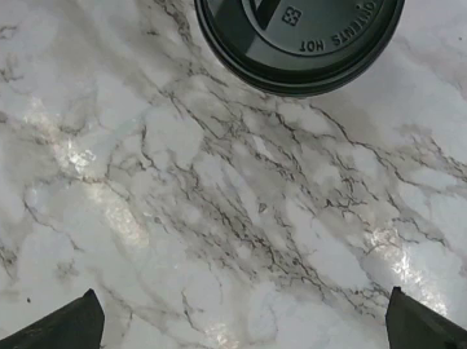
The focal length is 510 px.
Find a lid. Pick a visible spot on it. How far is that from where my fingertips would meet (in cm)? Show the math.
Where the fingertips would meet: pixel (242, 307), depth ≈ 14.9 cm
Lid: pixel (299, 4), depth ≈ 20.5 cm
Forward = object depth − fingertip depth = 20.5 − 14.9 = 5.6 cm
Right of the fingertips ≈ 2.1 cm
Down from the fingertips ≈ -11.5 cm
Distance = √(forward² + right² + down²) = √(5.6² + 2.1² + (-11.5)²) = 13.0 cm
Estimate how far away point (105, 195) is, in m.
0.340
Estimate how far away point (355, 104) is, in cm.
32.1
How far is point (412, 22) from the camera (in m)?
0.313
